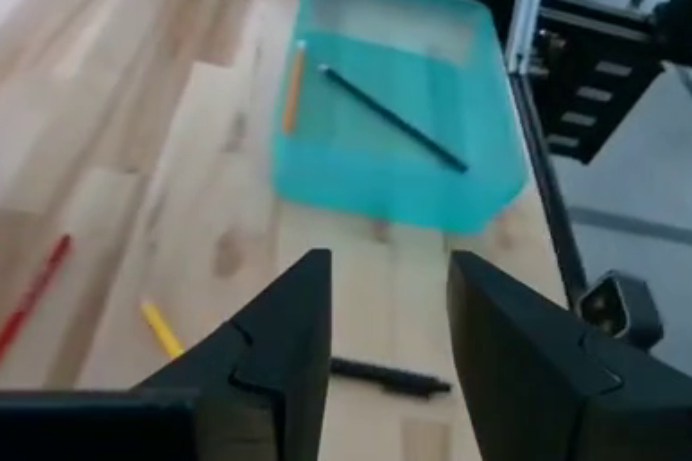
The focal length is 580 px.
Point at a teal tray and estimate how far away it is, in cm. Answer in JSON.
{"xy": [404, 38], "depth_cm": 61.2}
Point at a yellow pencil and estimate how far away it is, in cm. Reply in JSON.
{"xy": [153, 316], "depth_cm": 34.4}
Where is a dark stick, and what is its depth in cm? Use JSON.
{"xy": [407, 382], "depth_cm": 35.2}
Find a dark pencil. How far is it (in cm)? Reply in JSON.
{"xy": [332, 74], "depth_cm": 54.8}
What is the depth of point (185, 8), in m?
0.57
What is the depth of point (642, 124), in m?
2.28
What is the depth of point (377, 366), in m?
0.35
